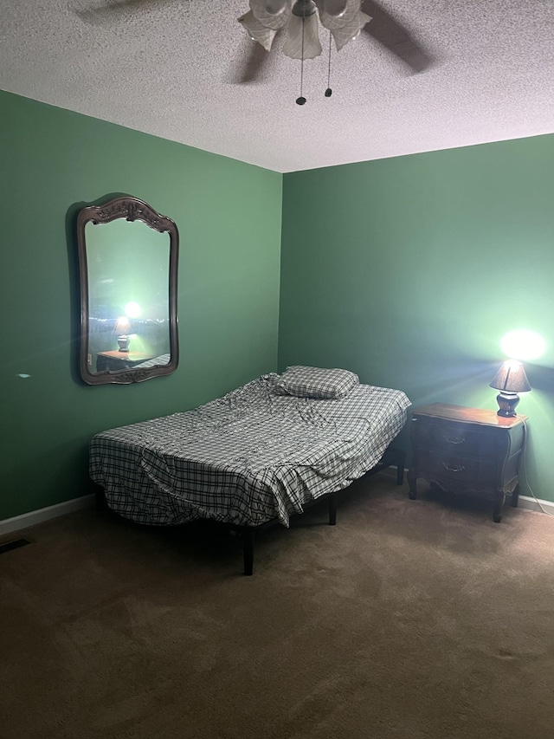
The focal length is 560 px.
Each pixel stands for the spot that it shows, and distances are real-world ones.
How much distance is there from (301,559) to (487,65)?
2.48m

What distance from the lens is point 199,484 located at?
9.33 feet

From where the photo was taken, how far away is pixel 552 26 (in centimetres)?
213

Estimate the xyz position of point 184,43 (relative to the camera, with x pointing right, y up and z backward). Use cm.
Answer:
(-38, 135, -233)

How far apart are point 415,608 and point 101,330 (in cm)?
237

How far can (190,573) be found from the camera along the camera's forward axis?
271 centimetres

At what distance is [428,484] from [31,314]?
2.90 m

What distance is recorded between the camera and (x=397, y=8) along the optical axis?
2.01 meters

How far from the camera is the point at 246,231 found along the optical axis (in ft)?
14.9

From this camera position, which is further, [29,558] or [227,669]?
[29,558]

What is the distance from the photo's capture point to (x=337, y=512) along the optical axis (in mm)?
3514

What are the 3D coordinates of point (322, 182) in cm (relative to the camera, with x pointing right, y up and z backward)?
(37, 154, -461)

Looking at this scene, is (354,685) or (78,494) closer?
(354,685)

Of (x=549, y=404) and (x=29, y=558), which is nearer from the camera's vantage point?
(x=29, y=558)

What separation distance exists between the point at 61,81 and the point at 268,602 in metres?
2.69

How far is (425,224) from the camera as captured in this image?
162 inches

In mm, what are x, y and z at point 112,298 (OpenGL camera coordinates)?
(-1034, 447, -3531)

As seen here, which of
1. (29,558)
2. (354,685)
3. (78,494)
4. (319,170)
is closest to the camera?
(354,685)

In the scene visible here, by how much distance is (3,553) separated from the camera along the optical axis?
290 cm

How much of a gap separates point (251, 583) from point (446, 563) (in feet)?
3.34

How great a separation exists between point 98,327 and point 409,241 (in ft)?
7.64

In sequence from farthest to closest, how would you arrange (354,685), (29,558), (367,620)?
(29,558)
(367,620)
(354,685)

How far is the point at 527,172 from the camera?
3.61 m
